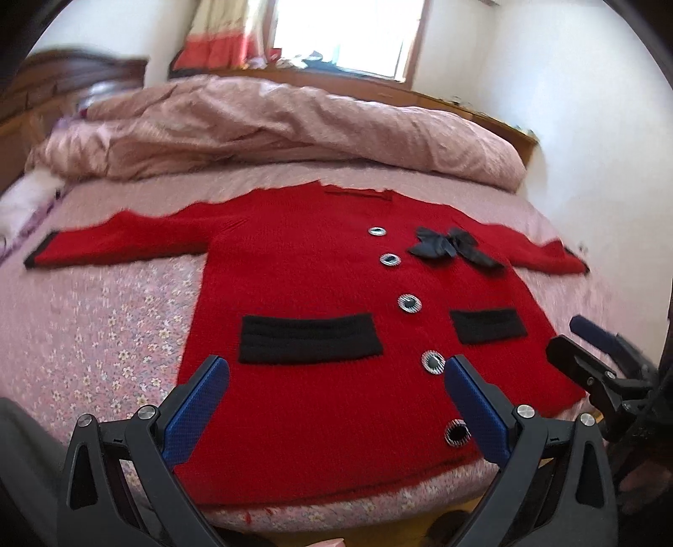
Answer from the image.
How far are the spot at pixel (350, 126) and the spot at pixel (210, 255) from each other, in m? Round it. ~0.46 m
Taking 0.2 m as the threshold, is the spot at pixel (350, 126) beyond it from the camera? yep
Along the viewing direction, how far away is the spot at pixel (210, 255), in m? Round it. ~0.26 m
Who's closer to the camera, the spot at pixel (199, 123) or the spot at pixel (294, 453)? the spot at pixel (294, 453)
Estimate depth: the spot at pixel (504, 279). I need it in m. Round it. ~0.32 m
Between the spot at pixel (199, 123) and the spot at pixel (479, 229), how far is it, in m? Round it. ~0.63 m
